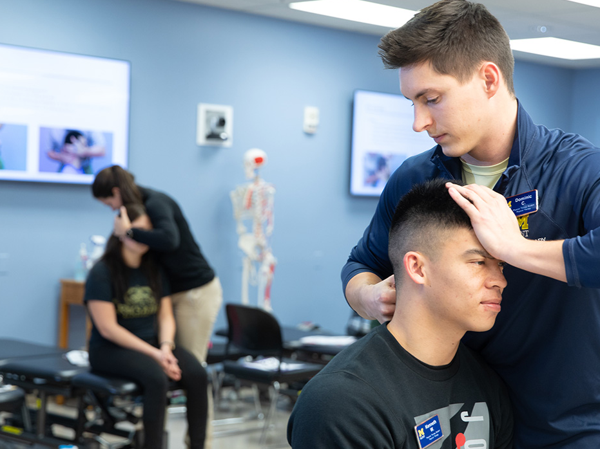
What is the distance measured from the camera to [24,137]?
5.44 m

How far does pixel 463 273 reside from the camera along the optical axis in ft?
4.90

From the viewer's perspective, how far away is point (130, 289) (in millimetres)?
4113

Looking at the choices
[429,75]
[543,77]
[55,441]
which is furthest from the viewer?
[543,77]

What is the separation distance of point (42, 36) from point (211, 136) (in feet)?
4.63

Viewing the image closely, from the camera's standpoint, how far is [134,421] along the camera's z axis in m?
4.20

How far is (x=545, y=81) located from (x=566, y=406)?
788 cm

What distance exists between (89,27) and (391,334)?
185 inches

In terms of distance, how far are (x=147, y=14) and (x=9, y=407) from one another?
3165 mm

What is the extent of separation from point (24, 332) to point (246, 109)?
2335 mm

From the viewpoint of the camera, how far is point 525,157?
1.46 metres

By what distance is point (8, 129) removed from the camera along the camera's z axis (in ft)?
17.6

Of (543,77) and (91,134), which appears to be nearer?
(91,134)

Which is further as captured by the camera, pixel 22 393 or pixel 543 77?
pixel 543 77

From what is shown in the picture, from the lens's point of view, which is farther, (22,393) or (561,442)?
(22,393)

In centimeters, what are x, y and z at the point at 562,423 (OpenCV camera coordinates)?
(45, 34, 145)

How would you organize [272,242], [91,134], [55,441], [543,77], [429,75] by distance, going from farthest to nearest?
[543,77] > [272,242] > [91,134] > [55,441] > [429,75]

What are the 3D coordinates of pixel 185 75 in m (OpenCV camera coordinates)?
(-0.84, -1.09, 6.22)

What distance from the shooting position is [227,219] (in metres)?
6.49

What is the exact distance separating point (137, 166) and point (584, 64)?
5.13 meters

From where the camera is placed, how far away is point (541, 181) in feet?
4.72

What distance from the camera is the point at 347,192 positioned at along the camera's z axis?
7.29 m

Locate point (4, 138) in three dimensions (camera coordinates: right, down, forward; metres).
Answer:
(-1.85, -0.54, 5.35)
